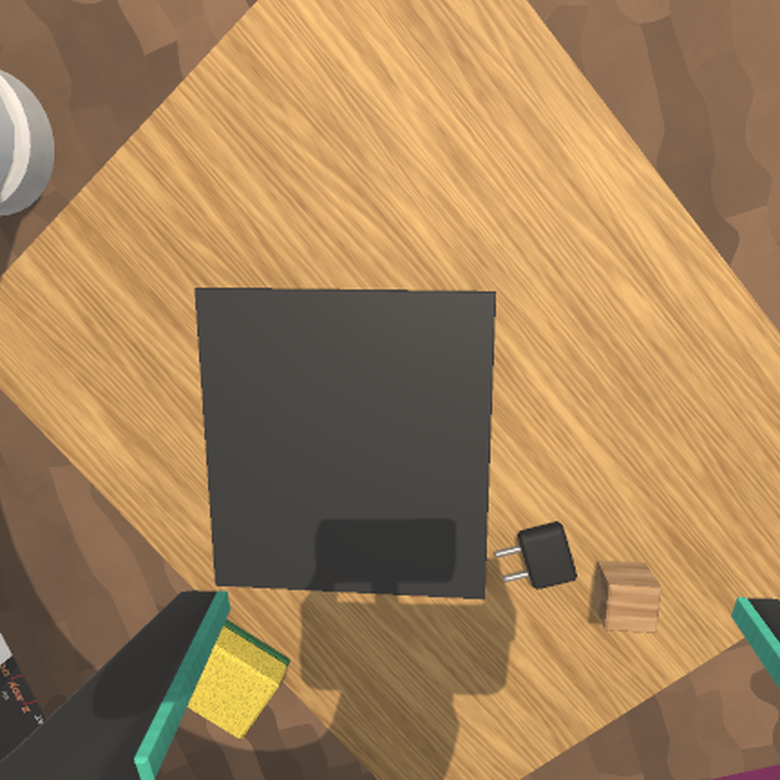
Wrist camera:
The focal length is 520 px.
* **pre-approach end effector alignment for the sponge near 237,679 (millimetres; count left and up as positive):** (141, -259)
* **pre-approach end effector alignment for the spot at pixel 578,257 (millimetres; count left and up as positive):** (-82, 17)
* **lateral gap from the fingertips to the cube near 627,596 (millimetres; use signs: + is left):** -115
* **tool tip to the charger near 543,556 (millimetres):** 271
* **sideways offset of the box near 348,438 from fingertips (millimetres; positive means left):** 55
* **fingertip advance needed to reach the box near 348,438 (millimetres):** 191
